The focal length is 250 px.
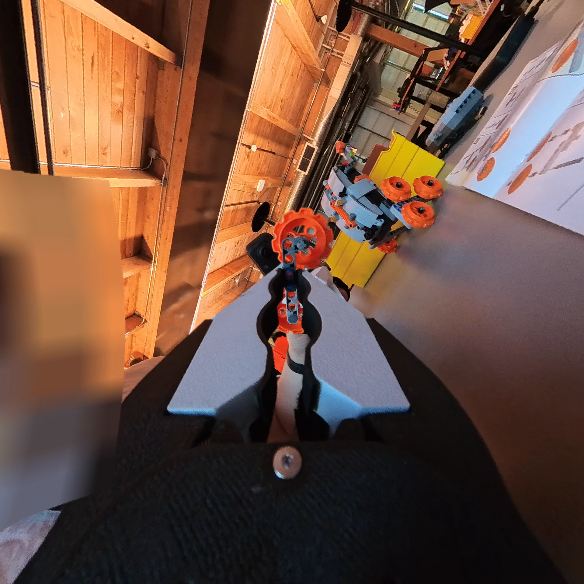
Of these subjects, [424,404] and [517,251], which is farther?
[517,251]

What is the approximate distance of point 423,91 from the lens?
495.9 cm

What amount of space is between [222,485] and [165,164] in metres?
3.77

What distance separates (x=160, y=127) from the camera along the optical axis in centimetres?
290.6

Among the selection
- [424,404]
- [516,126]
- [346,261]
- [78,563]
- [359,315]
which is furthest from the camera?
[346,261]

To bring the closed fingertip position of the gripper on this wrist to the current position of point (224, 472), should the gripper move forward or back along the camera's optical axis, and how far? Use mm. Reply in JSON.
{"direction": "back", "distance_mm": 104}

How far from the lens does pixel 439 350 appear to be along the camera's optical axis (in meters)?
0.14

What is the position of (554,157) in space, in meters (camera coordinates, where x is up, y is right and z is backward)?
(0.069, 0.134, -0.125)

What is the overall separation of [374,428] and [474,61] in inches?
191.34

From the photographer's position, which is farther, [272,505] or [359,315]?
[359,315]

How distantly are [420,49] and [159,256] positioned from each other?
6.29m

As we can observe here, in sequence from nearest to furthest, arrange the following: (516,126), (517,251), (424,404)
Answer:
(424,404) < (517,251) < (516,126)

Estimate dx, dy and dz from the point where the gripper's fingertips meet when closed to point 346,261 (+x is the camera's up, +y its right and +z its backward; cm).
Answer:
(5.1, 11.6, -36.4)

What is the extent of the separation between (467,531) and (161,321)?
194.91 inches

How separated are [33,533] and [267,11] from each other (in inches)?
133.59

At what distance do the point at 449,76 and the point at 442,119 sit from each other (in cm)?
462.2

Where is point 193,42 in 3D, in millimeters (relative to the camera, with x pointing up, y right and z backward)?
(2498, -989, -2455)

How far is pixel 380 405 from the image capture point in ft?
0.21

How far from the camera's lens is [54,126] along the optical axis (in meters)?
2.12

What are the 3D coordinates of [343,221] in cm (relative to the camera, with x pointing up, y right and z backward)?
(10.6, 7.7, -36.8)

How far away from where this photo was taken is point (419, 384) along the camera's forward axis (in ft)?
0.23

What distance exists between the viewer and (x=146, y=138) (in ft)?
9.61

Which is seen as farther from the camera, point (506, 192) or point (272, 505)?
point (506, 192)

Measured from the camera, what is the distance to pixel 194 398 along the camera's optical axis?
67mm

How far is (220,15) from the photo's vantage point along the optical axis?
2319mm

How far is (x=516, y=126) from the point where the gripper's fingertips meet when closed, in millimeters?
190

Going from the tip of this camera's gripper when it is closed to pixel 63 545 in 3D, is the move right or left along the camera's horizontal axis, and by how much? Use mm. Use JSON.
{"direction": "left", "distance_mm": 39}
